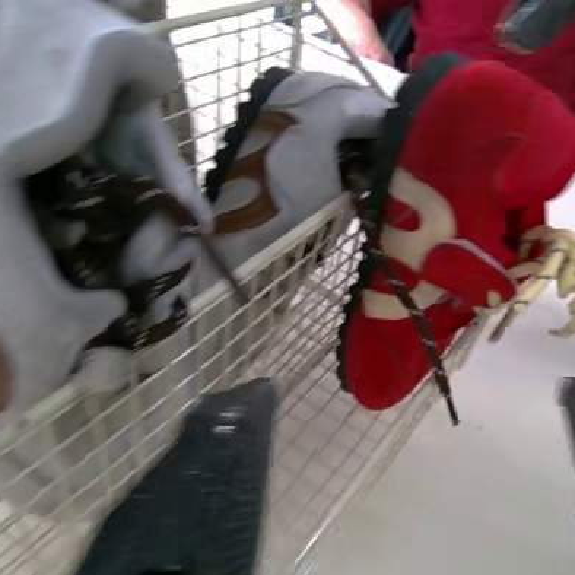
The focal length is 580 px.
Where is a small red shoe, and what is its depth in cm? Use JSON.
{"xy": [476, 146], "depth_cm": 18.7}
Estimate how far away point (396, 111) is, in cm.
19.4
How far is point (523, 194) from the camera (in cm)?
18.7
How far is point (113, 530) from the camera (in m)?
0.063
